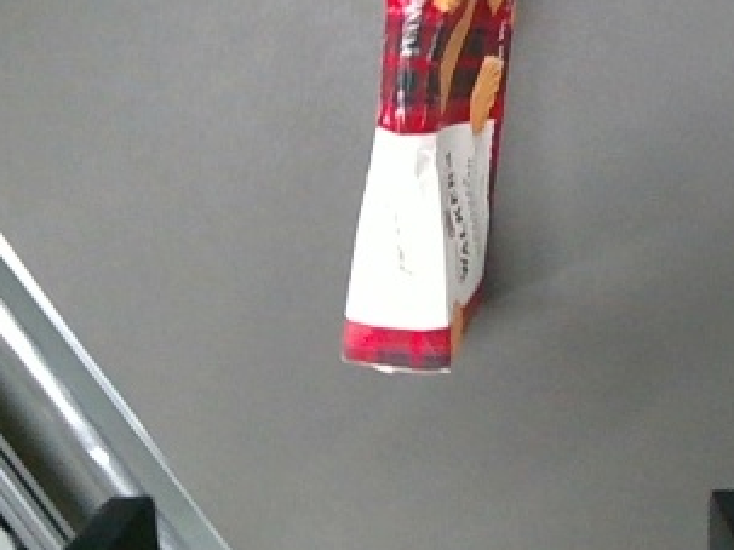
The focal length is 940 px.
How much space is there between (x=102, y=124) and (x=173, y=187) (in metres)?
0.04

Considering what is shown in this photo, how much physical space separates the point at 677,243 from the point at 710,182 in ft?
0.11

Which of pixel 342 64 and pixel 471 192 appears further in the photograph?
pixel 342 64

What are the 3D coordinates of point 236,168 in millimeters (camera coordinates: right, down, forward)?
(-61, -52, 459)

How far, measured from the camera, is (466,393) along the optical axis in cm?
46.5

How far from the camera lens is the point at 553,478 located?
0.47 m

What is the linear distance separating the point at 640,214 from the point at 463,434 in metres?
0.14

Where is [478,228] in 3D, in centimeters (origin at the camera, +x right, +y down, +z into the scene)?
(4.9, -2.0, 40.8)

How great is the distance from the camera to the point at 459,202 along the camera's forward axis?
1.244 feet

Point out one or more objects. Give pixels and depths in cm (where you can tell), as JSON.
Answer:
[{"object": "red cookie box", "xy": [442, 71], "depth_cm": 34.3}, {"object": "metal table-edge rail", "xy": [32, 362]}]

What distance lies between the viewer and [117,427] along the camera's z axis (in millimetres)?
503

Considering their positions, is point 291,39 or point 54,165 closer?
point 291,39

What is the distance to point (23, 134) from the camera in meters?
0.47

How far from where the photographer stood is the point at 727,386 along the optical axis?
43.8cm

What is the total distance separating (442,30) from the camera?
32.5cm

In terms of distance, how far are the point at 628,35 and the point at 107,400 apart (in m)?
0.31

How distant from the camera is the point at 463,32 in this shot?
0.36 m

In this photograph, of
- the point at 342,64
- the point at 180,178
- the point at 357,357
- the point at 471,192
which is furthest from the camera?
the point at 180,178
